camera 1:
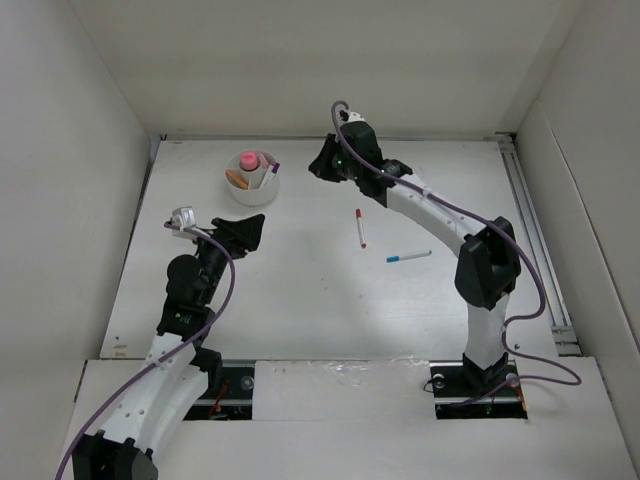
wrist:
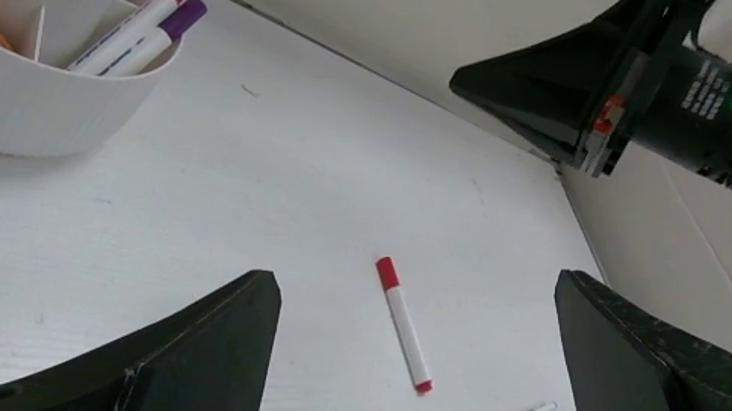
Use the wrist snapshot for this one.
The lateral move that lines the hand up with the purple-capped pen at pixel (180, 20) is 149 mm to the left.
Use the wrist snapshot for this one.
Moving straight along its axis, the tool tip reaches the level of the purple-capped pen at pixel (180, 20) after 234 mm.
